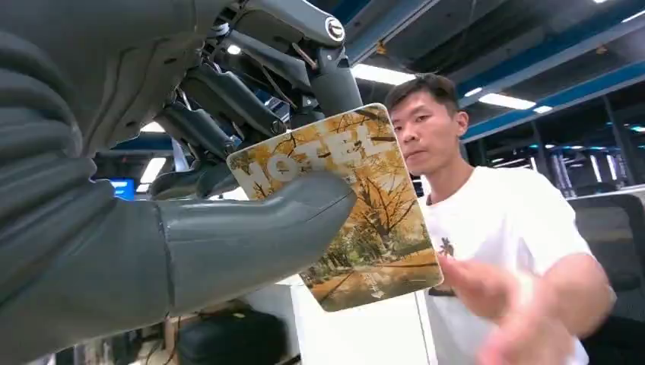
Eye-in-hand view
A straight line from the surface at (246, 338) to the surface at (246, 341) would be 0.7 cm long.
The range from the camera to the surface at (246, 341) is 77.3 cm.
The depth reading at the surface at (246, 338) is 77.6 cm.
